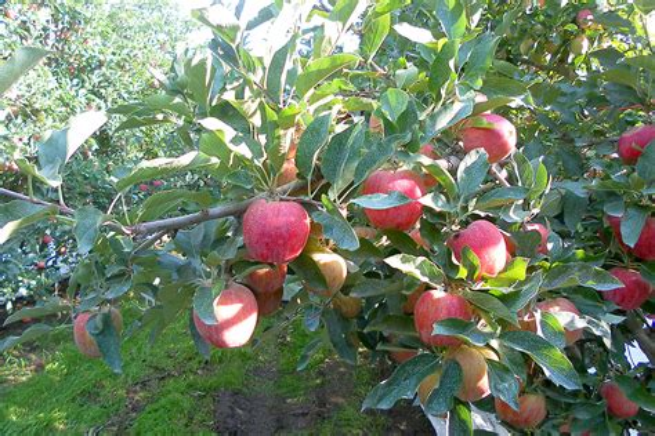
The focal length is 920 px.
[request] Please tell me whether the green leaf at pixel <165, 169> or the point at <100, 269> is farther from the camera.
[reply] point at <100, 269>
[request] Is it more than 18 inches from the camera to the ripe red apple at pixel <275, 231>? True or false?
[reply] True.
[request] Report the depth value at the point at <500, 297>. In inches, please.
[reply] 39.0
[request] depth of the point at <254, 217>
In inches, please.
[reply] 39.9
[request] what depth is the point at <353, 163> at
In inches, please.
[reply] 40.1
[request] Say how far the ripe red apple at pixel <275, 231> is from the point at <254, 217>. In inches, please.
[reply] 1.4
